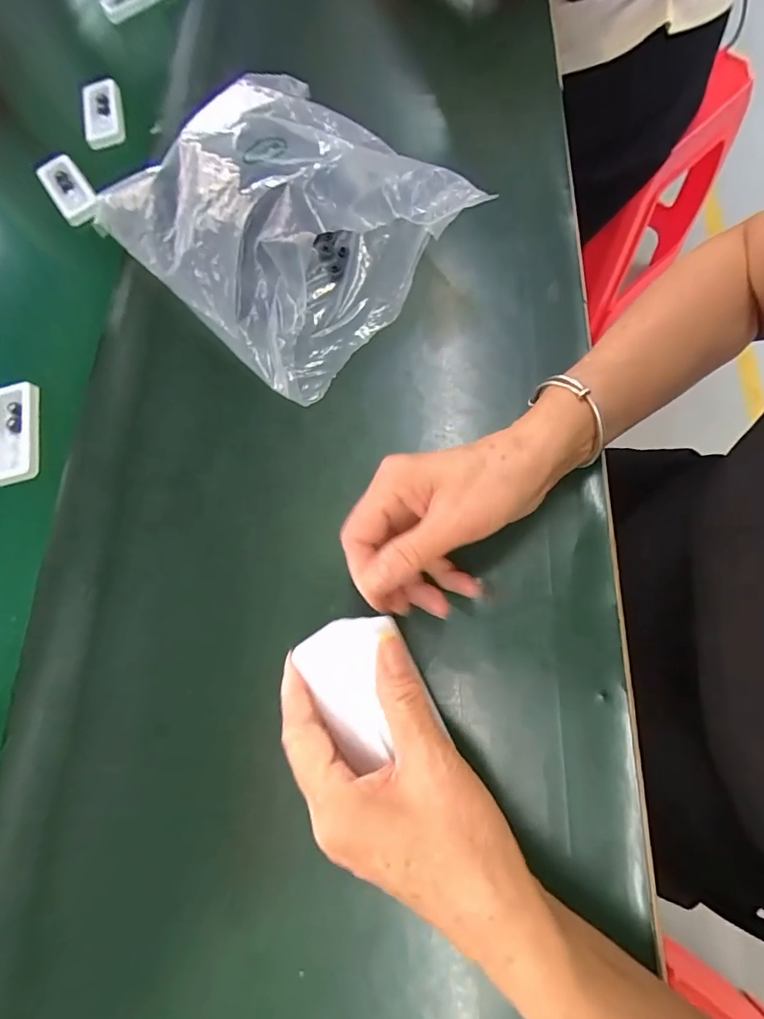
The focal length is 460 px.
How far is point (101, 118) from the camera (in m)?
0.478
